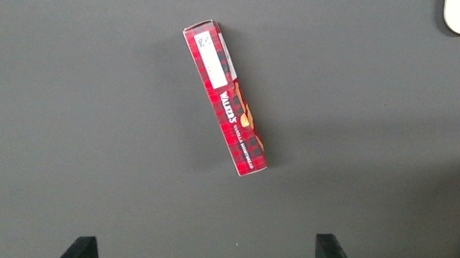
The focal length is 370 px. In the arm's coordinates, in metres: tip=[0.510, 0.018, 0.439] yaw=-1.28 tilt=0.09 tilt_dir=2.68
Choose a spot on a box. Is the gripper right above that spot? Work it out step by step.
Box: at (225, 98)
Going straight down, the gripper lands at: (236, 98)
Gap right in the picture ~ -0.015 m
Gap up in the picture ~ 0.000 m
Picture right, in the arm's axes = (cos(yaw), sin(yaw)) = (cos(-1.28), sin(-1.28)) = (0.287, -0.958)
Picture up, in the arm's axes = (-sin(yaw), cos(yaw)) = (0.958, 0.287)
Move = gap right * picture right + gap up * picture up = -0.015 * (0.287, -0.958) + 0.000 * (0.958, 0.287) = (-0.004, 0.014) m
Goal = tip + move = (0.510, 0.018) + (-0.004, 0.014) = (0.506, 0.032) m
Distance to move = sqrt((-0.004)**2 + 0.014**2) = 0.015 m
Lined up (within 0.02 m)? 0.015 < 0.02, so yes
